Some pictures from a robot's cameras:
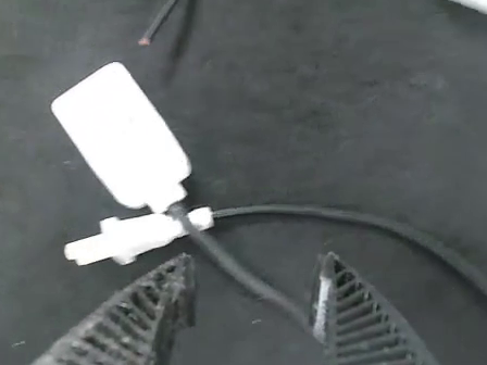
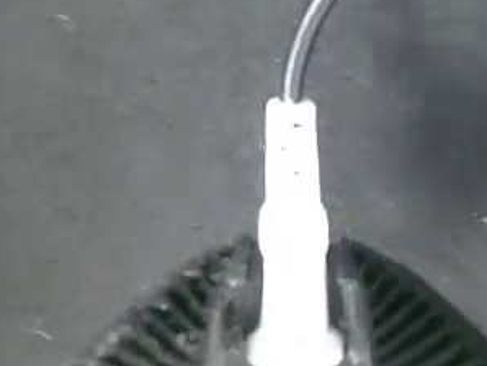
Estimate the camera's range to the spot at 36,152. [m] 0.167 meters
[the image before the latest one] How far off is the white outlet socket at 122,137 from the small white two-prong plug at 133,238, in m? 0.037 meters
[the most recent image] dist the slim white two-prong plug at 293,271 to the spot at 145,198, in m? 0.055 meters
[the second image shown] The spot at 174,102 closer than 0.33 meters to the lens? yep
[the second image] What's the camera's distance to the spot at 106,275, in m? 0.189 meters
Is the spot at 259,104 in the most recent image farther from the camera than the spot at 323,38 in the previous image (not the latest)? nope
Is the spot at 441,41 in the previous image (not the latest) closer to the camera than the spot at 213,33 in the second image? nope
